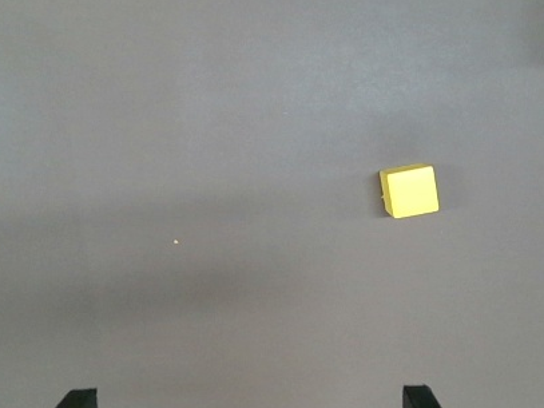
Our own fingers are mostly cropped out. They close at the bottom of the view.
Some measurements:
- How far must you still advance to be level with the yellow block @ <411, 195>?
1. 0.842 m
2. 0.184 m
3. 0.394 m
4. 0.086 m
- 3.
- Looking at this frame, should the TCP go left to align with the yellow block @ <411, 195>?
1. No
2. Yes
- 1.
